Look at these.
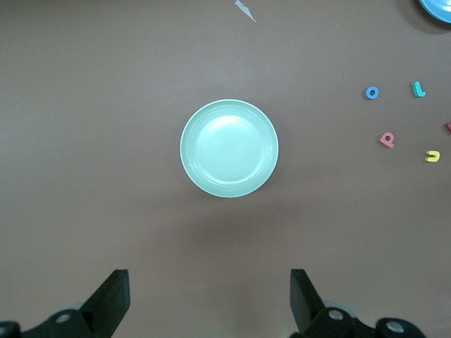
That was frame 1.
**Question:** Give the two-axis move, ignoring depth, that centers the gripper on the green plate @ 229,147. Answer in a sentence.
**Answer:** Before approaching the green plate @ 229,147, the arm must first move 13 mm to the right and 76 mm up.

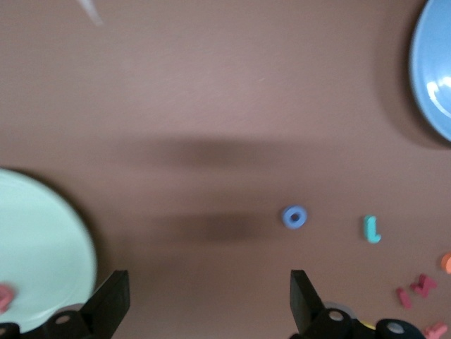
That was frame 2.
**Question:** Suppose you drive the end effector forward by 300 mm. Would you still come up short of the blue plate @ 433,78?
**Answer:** nope

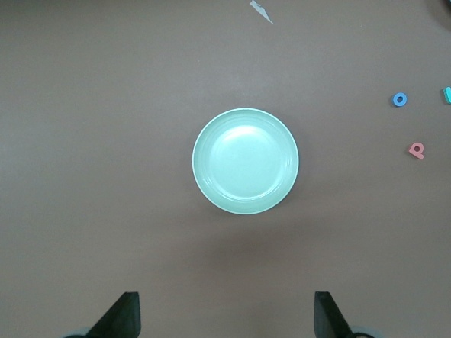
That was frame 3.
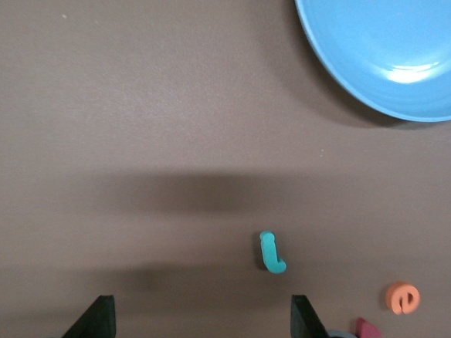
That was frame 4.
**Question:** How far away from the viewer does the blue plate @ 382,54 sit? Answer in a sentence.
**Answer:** Looking through the camera, the blue plate @ 382,54 is about 215 mm away.

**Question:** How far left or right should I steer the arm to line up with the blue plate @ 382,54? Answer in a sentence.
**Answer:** Measured sideways from the fingers, the position of the blue plate @ 382,54 is 126 mm to the right.

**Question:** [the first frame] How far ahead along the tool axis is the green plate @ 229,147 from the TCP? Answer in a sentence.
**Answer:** The axial distance from the jaws to the green plate @ 229,147 is 414 mm.

